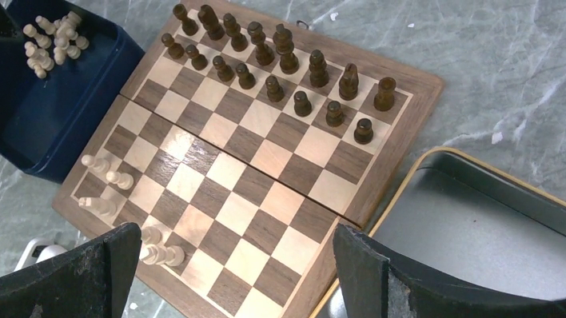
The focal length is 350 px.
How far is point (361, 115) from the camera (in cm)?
30.0
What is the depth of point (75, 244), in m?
0.38
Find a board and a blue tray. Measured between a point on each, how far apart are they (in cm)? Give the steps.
Board: pixel (187, 125), depth ≈ 34.5 cm
Blue tray: pixel (34, 116), depth ≈ 44.0 cm
Gap across the image ≈ 21.5 cm
Depth gap = 44.0 - 34.5 = 9.5 cm
Straight-line distance = √(gap across the image² + depth gap²) = √(21.5² + 9.5²) = 23.5 cm
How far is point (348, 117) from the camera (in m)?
0.30
